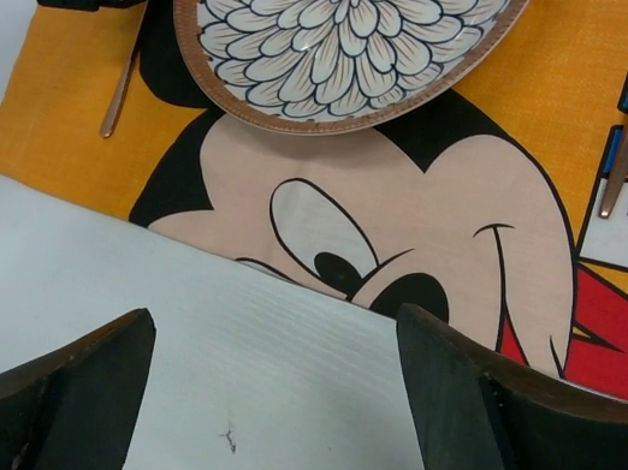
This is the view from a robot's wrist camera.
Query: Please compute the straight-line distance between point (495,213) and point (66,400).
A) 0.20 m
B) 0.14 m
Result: A
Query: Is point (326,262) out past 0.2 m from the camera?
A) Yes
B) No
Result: A
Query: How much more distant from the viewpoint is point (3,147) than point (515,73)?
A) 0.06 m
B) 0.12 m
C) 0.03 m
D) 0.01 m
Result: B
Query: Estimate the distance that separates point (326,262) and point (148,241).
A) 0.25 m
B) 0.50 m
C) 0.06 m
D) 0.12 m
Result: D
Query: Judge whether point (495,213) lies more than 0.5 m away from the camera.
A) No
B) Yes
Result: A
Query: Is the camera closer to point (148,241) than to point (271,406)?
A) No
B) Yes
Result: A
